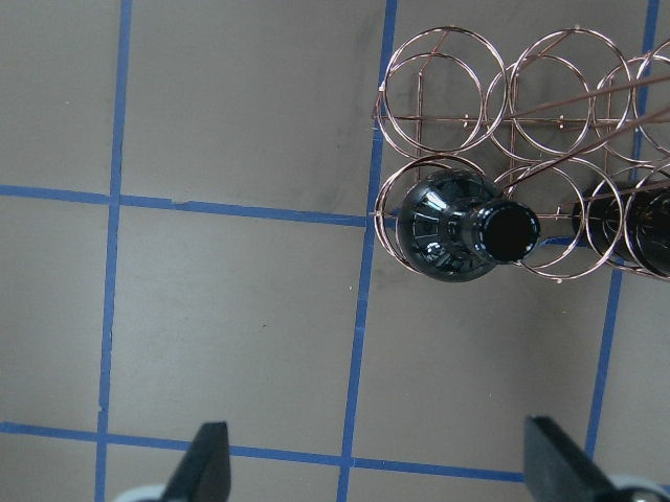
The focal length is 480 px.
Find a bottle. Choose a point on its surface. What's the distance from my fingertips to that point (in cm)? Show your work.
Where the fingertips would meet: pixel (374, 429), depth ≈ 16.0 cm
Bottle: pixel (459, 229), depth ≈ 25.4 cm
Ahead = object depth - fingertip depth = 25.4 - 16.0 = 9.4 cm
Right of the fingertips ≈ 5.1 cm
Down from the fingertips ≈ -7.0 cm
Straight-line distance = sqrt(ahead^2 + right^2 + down^2) = sqrt(9.4^2 + 5.1^2 + (-7.0)^2) = 12.8 cm
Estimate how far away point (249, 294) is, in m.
0.466
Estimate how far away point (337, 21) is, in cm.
44.1
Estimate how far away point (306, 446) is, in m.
0.480
